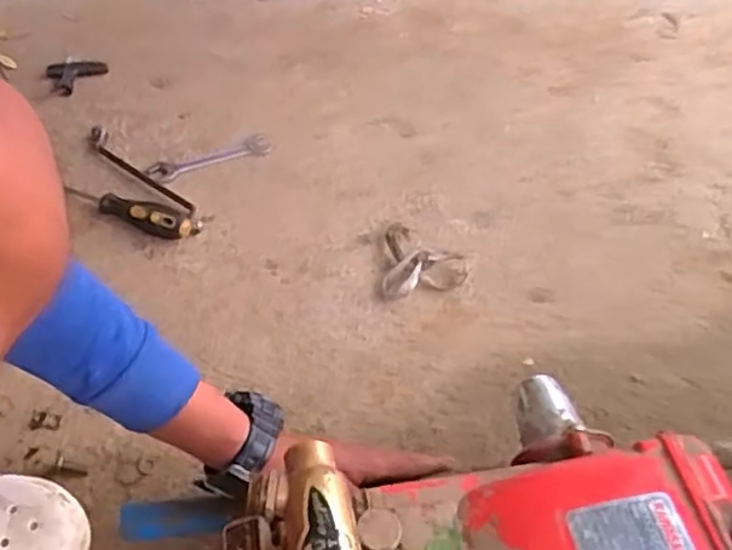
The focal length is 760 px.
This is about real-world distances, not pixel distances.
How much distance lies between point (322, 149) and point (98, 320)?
1.698 ft

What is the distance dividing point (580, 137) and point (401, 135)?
0.24m

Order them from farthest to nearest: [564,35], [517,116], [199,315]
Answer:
1. [564,35]
2. [517,116]
3. [199,315]

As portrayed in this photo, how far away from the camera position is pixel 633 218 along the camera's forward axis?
926 millimetres

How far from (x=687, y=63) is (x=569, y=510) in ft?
3.10

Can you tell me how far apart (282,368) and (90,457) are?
19.4 cm

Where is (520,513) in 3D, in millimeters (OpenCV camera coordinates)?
(82, 126, 410)

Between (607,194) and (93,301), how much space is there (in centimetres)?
67.5

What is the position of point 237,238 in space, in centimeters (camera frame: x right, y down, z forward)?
(-14.1, -4.1, 82.5)

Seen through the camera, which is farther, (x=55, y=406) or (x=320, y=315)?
(x=320, y=315)

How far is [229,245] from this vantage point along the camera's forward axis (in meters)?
0.82

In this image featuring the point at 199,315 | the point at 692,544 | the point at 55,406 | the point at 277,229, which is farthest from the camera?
the point at 277,229

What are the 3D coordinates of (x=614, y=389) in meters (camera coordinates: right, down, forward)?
(0.240, 0.111, 0.759)

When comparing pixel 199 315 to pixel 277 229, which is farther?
pixel 277 229

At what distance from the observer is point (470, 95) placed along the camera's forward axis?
1.05 meters

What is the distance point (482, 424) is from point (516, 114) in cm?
48.3

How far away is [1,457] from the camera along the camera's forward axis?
0.65 meters

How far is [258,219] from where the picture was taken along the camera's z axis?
2.785 ft

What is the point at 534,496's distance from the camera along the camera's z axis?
0.41 meters

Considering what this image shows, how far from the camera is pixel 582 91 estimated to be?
42.70 inches

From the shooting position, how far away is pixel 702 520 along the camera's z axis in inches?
15.76

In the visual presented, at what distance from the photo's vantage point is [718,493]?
41.3 centimetres

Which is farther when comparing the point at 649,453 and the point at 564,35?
the point at 564,35
